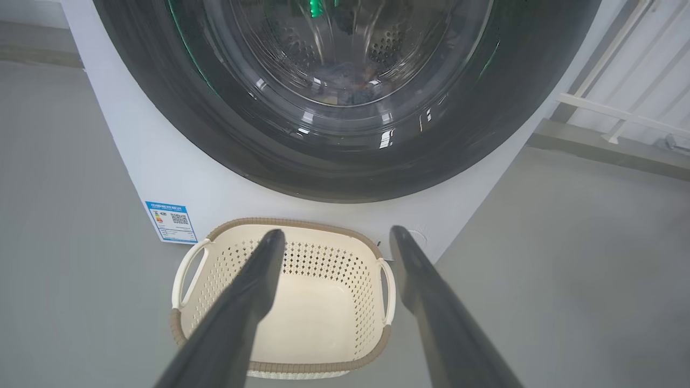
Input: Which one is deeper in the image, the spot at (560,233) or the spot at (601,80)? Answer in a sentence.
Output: Of the spot at (601,80) and the spot at (560,233), the one farther from the camera is the spot at (601,80).
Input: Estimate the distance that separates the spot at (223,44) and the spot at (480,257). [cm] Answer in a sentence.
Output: Measured point to point, the spot at (223,44) and the spot at (480,257) are 68.5 centimeters apart.
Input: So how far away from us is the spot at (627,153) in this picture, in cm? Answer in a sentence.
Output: Measured from the camera, the spot at (627,153) is 125.4 centimeters away.
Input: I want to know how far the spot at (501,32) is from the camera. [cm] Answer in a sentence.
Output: The spot at (501,32) has a depth from the camera of 26.6 centimeters.
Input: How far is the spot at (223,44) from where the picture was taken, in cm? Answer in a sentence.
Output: The camera sees the spot at (223,44) at a depth of 29.5 centimeters.
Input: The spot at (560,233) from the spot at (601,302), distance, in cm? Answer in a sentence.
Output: The straight-line distance between the spot at (560,233) and the spot at (601,302) is 23.0 centimeters.
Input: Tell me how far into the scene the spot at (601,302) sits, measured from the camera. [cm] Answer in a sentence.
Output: Relative to the camera, the spot at (601,302) sits at a depth of 61.4 centimeters.
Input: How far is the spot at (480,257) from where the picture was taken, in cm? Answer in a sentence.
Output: Measured from the camera, the spot at (480,257) is 65.2 centimeters away.
